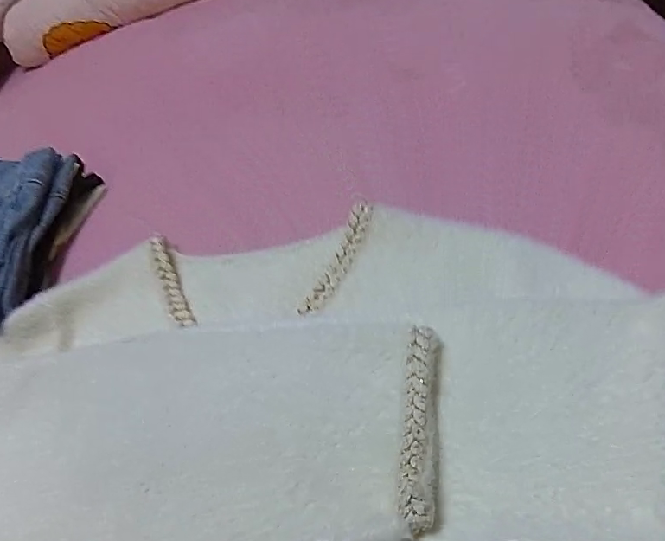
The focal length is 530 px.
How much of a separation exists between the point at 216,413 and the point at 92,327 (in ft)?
0.552

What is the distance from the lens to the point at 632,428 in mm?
249

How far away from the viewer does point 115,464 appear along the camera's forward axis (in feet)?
1.067

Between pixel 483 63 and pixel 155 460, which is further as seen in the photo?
pixel 483 63

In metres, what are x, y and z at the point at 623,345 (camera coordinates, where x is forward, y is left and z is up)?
(0.289, -0.180, -0.039)

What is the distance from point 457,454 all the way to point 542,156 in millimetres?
306

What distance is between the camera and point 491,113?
1.695 feet

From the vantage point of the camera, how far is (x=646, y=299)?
30.9cm

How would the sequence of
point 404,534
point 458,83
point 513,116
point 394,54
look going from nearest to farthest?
point 404,534 < point 513,116 < point 458,83 < point 394,54

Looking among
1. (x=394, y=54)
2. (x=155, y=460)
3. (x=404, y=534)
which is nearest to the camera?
(x=404, y=534)

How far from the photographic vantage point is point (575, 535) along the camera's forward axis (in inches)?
8.63

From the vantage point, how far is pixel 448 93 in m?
0.561

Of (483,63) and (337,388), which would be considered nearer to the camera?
(337,388)

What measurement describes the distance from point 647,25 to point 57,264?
852mm

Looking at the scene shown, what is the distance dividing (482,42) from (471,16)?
0.110 m

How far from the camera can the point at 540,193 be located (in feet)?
1.381

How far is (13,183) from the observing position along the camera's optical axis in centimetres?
52.5

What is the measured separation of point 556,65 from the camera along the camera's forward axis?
0.576 m

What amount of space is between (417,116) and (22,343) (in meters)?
0.439

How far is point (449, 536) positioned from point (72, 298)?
0.373 m

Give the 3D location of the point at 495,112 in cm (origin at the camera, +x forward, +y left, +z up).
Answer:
(51.7, -16.1, 17.2)

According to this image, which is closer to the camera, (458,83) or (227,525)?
(227,525)

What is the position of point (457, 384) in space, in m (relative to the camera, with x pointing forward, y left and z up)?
(0.302, -0.075, -0.067)
